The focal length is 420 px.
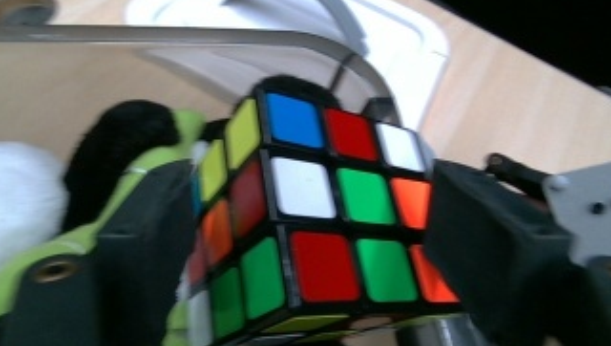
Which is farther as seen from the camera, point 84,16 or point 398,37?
point 398,37

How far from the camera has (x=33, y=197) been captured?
13.1 centimetres

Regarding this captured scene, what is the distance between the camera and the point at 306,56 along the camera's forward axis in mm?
157

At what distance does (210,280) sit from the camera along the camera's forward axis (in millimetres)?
118

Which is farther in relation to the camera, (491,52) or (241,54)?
(491,52)

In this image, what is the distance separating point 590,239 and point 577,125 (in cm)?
24.4

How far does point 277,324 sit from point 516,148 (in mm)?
296

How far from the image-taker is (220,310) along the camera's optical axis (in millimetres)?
111

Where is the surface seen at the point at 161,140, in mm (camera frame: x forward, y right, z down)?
(146, -52, -12)

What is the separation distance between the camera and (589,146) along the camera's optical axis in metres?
0.35

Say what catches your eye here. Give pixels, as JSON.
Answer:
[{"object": "puzzle cube", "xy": [314, 218]}]

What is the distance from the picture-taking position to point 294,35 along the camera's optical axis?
15.9cm

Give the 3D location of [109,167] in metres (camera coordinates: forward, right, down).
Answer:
(0.140, -0.069, -0.002)

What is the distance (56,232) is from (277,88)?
0.301ft

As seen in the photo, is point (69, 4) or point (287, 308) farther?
point (69, 4)

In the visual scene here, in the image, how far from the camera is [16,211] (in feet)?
0.40

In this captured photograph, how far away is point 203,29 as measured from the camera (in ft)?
0.51

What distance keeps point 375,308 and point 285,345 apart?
3.2 centimetres
